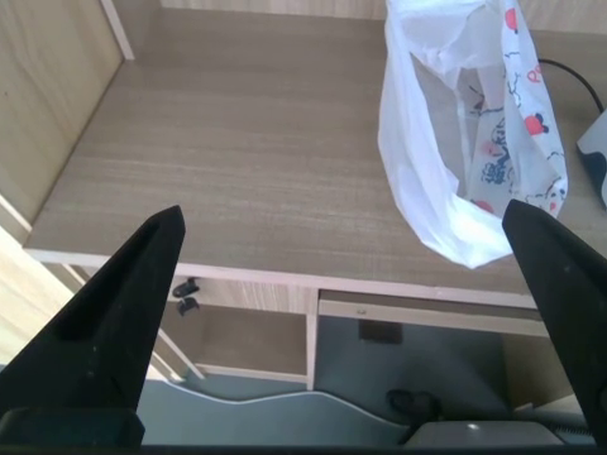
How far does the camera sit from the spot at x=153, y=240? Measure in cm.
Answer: 10.9
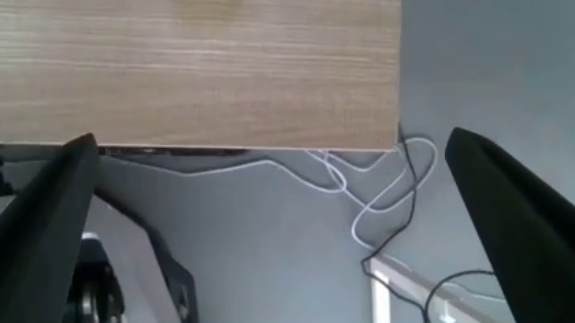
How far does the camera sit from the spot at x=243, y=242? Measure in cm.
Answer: 112.0
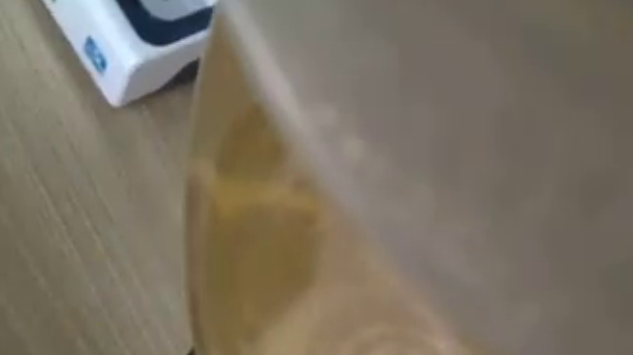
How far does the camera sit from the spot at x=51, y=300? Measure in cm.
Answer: 34.8
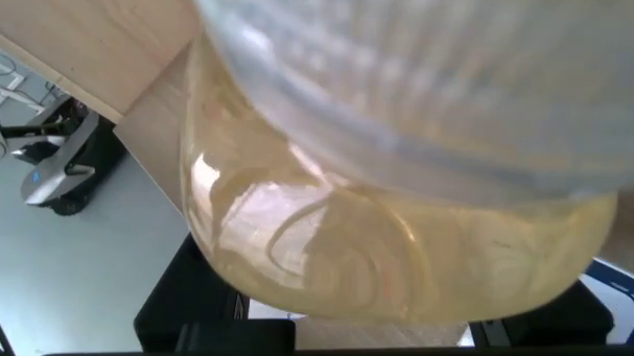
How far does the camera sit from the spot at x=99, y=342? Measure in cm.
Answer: 126.3
